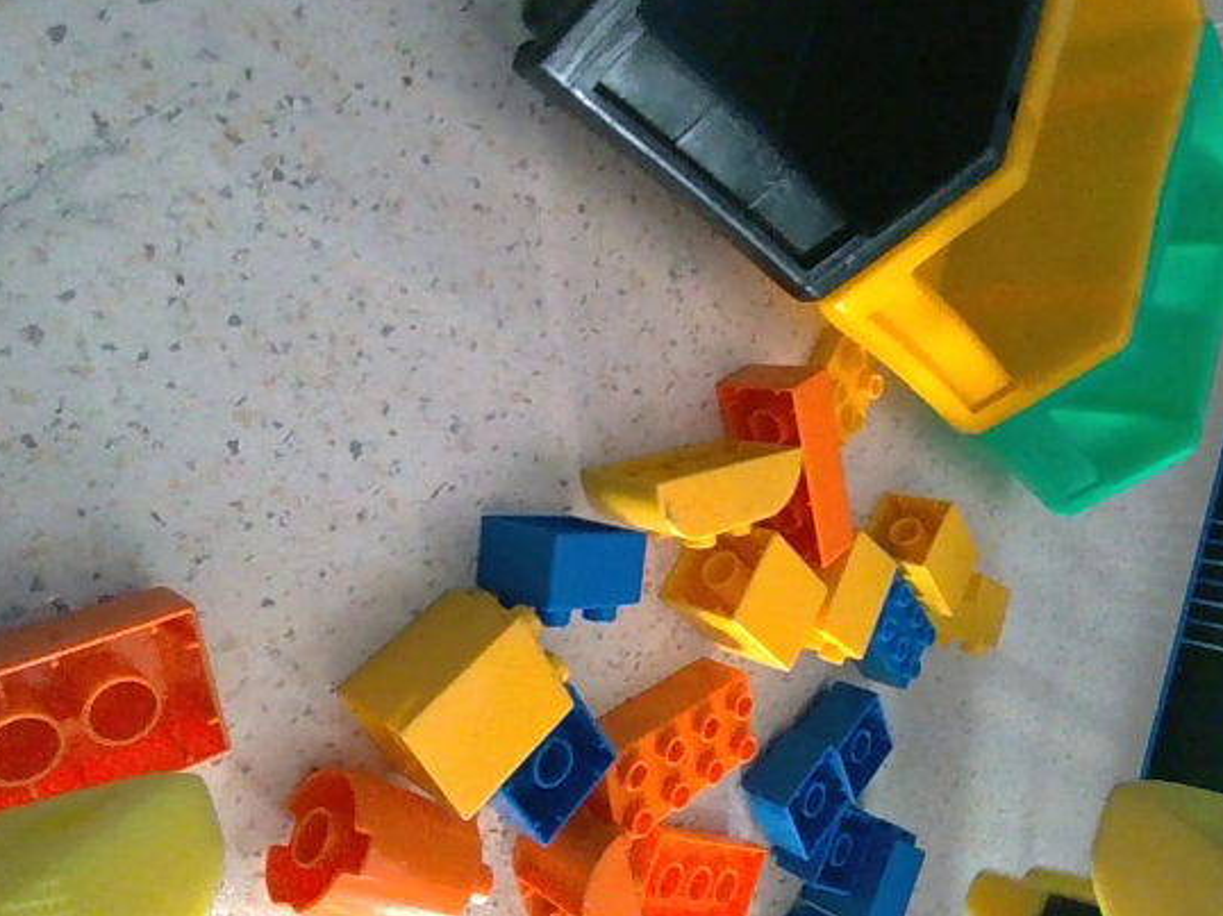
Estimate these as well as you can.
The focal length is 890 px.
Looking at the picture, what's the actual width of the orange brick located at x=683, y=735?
1.4 inches

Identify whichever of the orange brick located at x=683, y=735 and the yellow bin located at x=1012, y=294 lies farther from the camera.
the yellow bin

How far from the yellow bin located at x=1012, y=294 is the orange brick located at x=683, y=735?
8.7 inches

